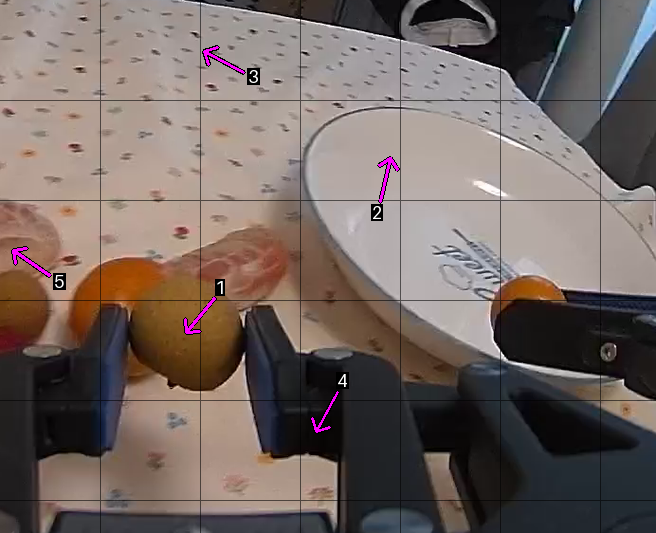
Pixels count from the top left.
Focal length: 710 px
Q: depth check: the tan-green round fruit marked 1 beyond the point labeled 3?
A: no
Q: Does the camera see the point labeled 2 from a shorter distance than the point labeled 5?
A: no
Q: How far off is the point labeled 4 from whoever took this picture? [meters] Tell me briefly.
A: The depth is 0.108 m.
